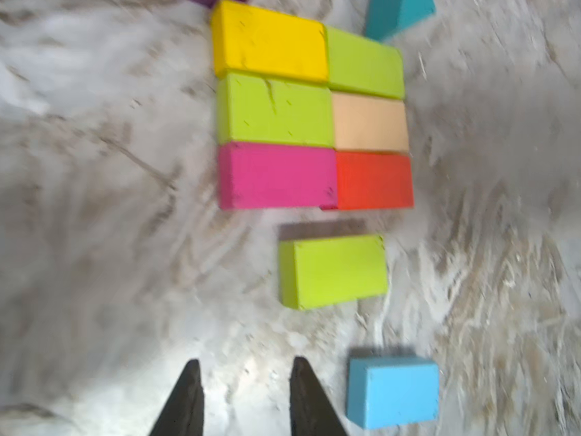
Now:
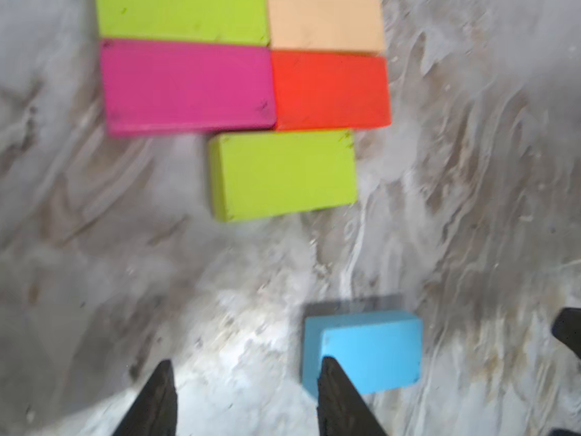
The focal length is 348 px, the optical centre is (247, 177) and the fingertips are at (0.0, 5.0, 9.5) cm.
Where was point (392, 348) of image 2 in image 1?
[416, 387]
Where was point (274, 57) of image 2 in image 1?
[337, 155]
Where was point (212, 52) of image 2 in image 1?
[299, 152]
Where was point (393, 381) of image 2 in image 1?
[415, 417]
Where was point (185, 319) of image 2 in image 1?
[265, 355]
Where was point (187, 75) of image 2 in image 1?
[282, 168]
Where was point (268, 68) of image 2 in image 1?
[334, 163]
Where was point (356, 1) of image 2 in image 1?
[390, 116]
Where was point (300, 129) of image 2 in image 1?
[353, 209]
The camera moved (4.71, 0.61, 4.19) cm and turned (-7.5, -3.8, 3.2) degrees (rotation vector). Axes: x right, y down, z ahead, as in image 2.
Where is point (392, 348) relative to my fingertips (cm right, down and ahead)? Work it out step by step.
In image 1: (416, 387)
Lens distortion: small
Without the rotation = (416, 387) rotated by (7.5, 3.8, -3.2) degrees = (443, 325)
Parallax in x = 443 - 392 = 51 px
Pixels from centre = 443 - 247 = 196 px
Depth = (focal length * move right - pixels from centre * move ahead) / parallax = (348 * 4.71 - 196 * 4.19) / 51 = (1639.08 - 821.24) / 51 = 817.84 / 51 = 16.0 cm
Right of the camera ≈ 6.7 cm
Down from the camera ≈ 7.4 cm
From the fingertips = (right, down, depth) - fingertips = (6.7, 7.4, 16.0) - (0.0, 5.0, 9.5) = (6.7, 2.4, 6.5) cm
Would closing now pinch that exact spot? no
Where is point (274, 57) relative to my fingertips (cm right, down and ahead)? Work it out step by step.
In image 1: (337, 155)
Lens distortion: small
Without the rotation = (337, 155) rotated by (7.5, 3.8, -3.2) degrees = (361, 102)
Parallax in x = 361 - 274 = 87 px
Pixels from centre = 361 - 247 = 114 px
Depth = (focal length * move right - pixels from centre * move ahead) / parallax = (348 * 4.71 - 114 * 4.19) / 87 = (1639.08 - 477.66) / 87 = 1161.42 / 87 = 13.3 cm
Right of the camera ≈ 1.0 cm
Down from the camera ≈ -4.3 cm
From the fingertips = (right, down, depth) - fingertips = (1.0, -4.3, 13.3) - (0.0, 5.0, 9.5) = (1.0, -9.3, 3.8) cm
Would closing now pinch that exact spot? no
